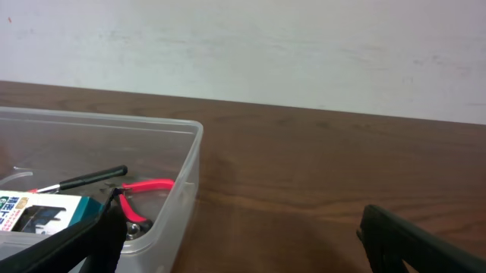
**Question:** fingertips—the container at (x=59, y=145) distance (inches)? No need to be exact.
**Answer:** 14 in

